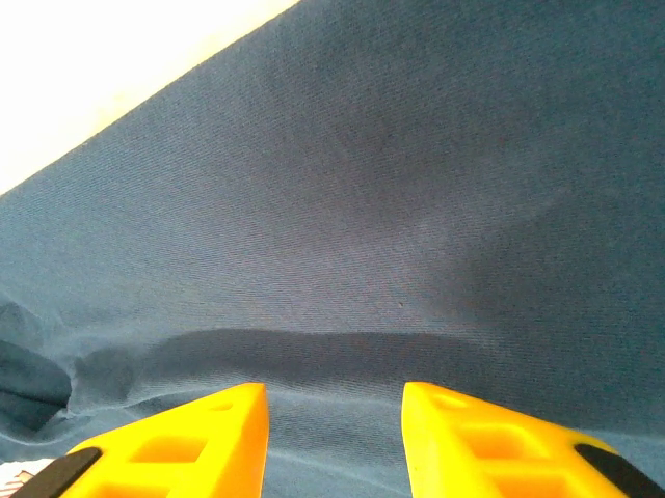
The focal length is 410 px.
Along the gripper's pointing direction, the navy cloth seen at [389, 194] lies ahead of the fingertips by 0.028 metres.
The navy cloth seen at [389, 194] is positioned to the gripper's right.
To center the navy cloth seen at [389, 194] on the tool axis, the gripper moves 0.013 metres right and 0.041 metres up.
